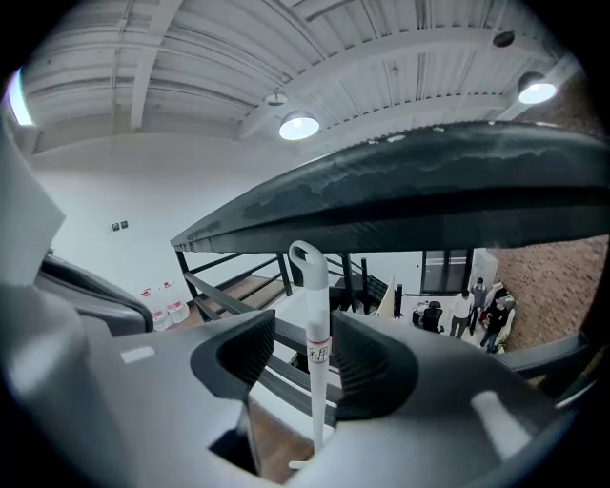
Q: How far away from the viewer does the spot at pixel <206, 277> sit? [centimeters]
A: Roughly 195.5 cm.
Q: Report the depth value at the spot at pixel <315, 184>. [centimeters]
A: Roughly 9.5 cm.
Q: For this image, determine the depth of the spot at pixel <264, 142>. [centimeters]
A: Looks like 286.7 cm.
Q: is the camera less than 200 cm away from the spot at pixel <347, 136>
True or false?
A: False.
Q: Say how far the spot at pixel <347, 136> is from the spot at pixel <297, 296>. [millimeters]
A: Looks like 4704 mm.
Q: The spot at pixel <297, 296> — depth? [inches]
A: Approximately 58.8 in.
